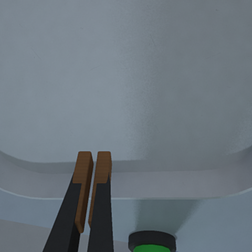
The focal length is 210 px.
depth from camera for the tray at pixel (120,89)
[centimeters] around 16.1 cm
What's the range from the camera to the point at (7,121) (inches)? around 7.7 in
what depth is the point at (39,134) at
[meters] around 0.205 m
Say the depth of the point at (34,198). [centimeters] around 23.6 cm
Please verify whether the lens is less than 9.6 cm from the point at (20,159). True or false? false
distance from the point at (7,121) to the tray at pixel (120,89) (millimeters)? around 115 mm
